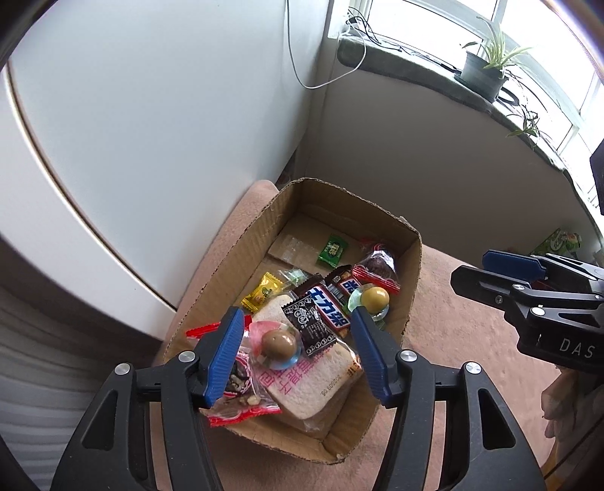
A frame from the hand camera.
Operator: What is the depth value of the yellow candy at column 262, row 292 (centimetres)?
Robot: 23.8cm.
Operator: Tell me the distance from the viewpoint to the bread pack at column 313, row 385. Report lengths in centimetres.
Robot: 17.0cm.
Operator: Work out how far the black sachet at column 309, row 332 is from the camera's viewpoint. Report lengths in centimetres.
Robot: 18.5cm.
Operator: At what distance from the camera does the open cardboard box at column 411, row 272 appear (centimetres)?
Robot: 23.1cm.
Operator: In this picture, how far from the camera is point column 305, row 302 (centimetres)?
Robot: 20.0cm.
Operator: Pick the farther one: point column 303, row 73 or the red nut bag at column 241, row 396.
Robot: Point column 303, row 73.
